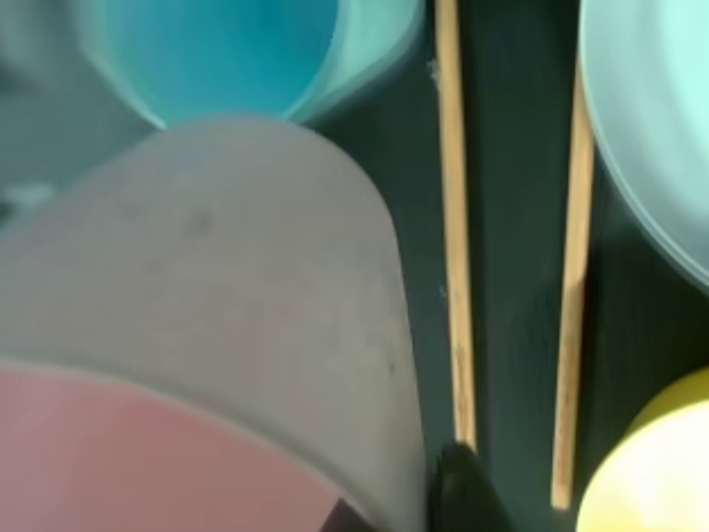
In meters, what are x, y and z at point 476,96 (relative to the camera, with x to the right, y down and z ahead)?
(0.042, -0.057, 0.243)

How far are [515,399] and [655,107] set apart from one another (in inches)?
4.75

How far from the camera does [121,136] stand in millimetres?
282

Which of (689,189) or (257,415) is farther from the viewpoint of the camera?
(689,189)

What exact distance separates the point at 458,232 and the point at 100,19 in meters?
0.135

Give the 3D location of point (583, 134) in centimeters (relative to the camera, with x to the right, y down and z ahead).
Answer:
(7.5, -4.3, 23.2)

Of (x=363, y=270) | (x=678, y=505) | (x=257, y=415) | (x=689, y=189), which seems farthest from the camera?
(x=678, y=505)

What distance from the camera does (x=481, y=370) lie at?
0.281 m

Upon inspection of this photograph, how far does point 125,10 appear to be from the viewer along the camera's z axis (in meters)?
0.194

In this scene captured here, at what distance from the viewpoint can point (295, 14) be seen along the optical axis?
244mm

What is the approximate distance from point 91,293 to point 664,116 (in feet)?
0.637

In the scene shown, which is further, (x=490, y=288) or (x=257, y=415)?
(x=490, y=288)

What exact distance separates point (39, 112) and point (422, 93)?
12.8cm

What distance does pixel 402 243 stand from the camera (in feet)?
0.903

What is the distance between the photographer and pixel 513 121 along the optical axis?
0.790ft

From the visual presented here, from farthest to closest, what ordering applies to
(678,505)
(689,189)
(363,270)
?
(678,505)
(689,189)
(363,270)

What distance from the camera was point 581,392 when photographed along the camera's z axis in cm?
26.7

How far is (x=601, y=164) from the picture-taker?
23.4 cm

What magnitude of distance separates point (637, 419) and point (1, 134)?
0.227m

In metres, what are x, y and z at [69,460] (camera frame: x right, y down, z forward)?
(-0.046, 0.032, 0.127)

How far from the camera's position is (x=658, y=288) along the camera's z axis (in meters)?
0.241

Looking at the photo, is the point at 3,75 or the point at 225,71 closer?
the point at 225,71

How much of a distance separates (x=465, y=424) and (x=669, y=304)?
0.304 ft
